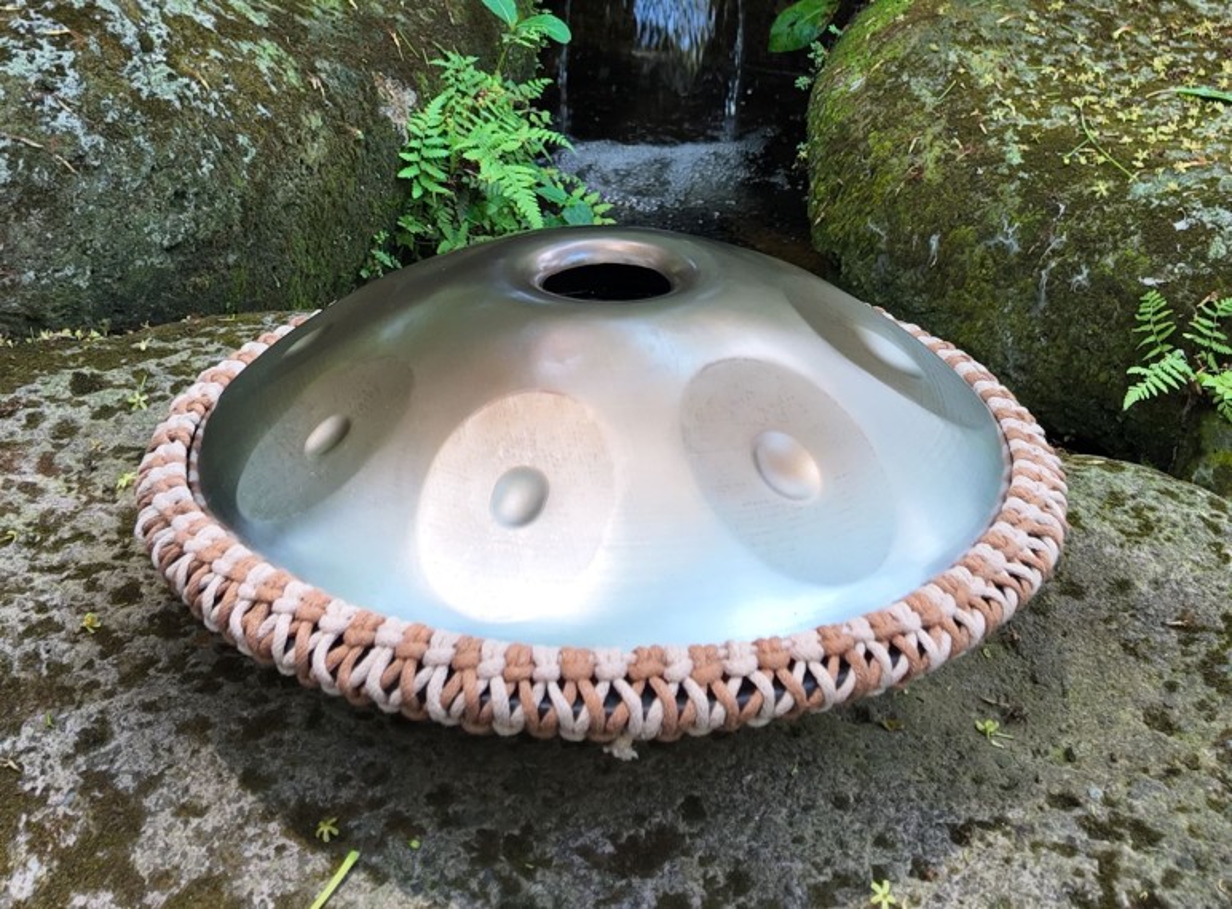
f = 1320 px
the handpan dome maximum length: 0.56 meters.
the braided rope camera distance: 0.73 meters.
